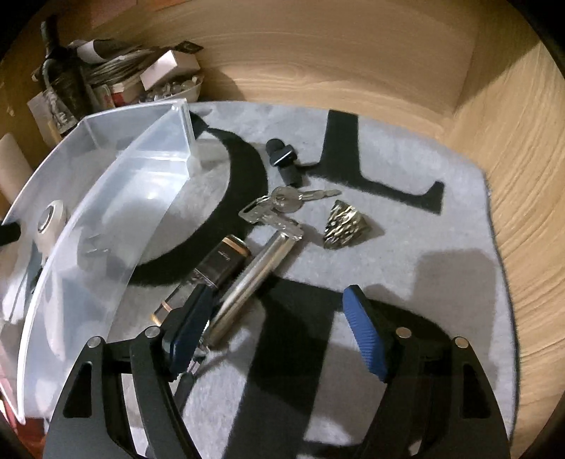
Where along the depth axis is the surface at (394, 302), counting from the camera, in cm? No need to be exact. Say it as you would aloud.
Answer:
Thirteen centimetres
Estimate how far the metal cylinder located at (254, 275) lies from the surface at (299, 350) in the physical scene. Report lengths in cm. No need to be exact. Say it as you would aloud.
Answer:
Five centimetres
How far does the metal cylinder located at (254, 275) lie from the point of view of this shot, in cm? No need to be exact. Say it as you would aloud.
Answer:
Thirteen centimetres
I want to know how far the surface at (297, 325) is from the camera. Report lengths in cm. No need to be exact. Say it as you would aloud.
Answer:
Twelve centimetres
